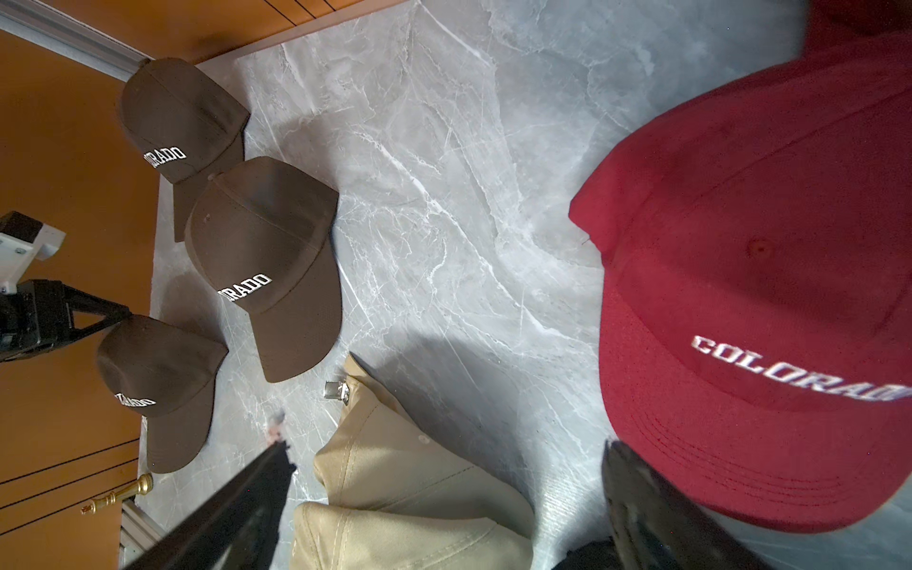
Question: To get the black brim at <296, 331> farther from the gripper, should someone slide it right or left in the camera image?
Answer: Left

Question: Suppose a fan blew on the black brim from the side that faces the centre of the picture. Which way would it get pushed, right or left?
Answer: Left

Question: Suppose the picture were reflected as in a mirror. Where would the gripper sit relative to the cap at <264, 212>, left or right?
Answer: Left

Question: Is a left pan the correct fix for the cap at <264, 212> being off-centre?
Answer: Yes

Question: If this image were a map with north pointing up, which of the black brim or the cap at <264, 212> would lie further north?
Answer: The cap

